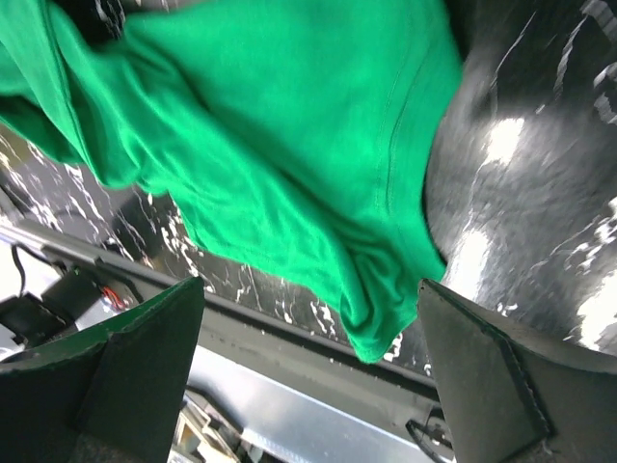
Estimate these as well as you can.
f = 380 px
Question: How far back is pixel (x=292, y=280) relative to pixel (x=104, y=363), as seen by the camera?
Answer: around 0.242m

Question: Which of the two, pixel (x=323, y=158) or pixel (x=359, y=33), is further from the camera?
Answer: pixel (x=323, y=158)

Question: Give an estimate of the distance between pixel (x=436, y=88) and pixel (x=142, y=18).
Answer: around 0.168m

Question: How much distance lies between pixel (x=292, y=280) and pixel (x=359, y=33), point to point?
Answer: around 0.205m

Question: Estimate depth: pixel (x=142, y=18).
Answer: around 0.210m

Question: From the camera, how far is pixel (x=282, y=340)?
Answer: around 0.423m

